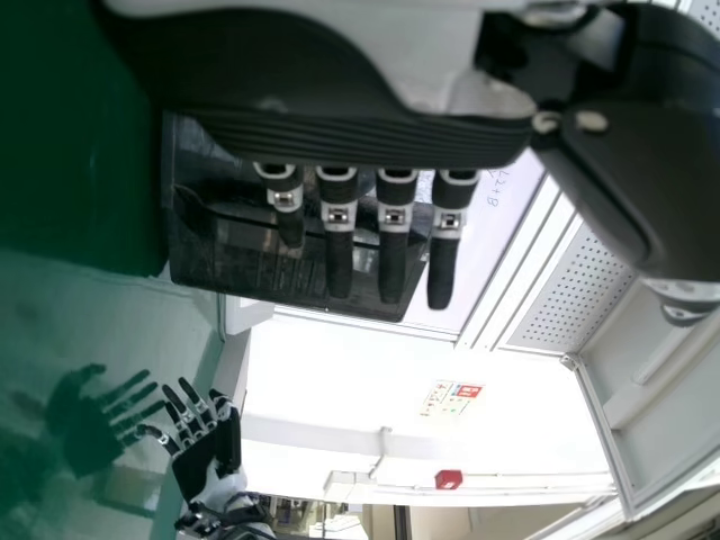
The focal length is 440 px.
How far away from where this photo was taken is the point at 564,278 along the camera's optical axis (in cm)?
92.7

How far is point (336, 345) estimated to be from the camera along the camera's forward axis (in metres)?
1.120

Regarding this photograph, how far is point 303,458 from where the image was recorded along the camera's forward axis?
135.6 centimetres

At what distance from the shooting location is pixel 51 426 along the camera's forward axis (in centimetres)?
22.0

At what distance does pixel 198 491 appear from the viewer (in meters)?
0.382

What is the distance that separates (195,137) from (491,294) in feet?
2.498

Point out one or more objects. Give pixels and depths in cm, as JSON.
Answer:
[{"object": "red box", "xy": [450, 479], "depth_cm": 141.3}]

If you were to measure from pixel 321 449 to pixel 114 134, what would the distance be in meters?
1.270

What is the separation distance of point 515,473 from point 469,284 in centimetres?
107.1

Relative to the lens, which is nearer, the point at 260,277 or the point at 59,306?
the point at 59,306

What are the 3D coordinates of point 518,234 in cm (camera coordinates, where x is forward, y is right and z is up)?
(84.3, 29.0, 4.6)

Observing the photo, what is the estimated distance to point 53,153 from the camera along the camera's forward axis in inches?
7.32

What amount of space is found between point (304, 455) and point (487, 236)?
0.945 metres

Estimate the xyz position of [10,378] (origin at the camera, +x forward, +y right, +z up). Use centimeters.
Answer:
(17.4, -18.5, -6.2)

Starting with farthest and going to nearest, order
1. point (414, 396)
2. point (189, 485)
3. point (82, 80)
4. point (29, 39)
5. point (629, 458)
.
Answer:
point (414, 396) > point (629, 458) > point (189, 485) > point (82, 80) > point (29, 39)

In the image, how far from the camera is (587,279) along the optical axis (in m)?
0.933

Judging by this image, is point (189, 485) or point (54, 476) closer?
point (54, 476)

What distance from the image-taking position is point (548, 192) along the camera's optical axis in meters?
0.780
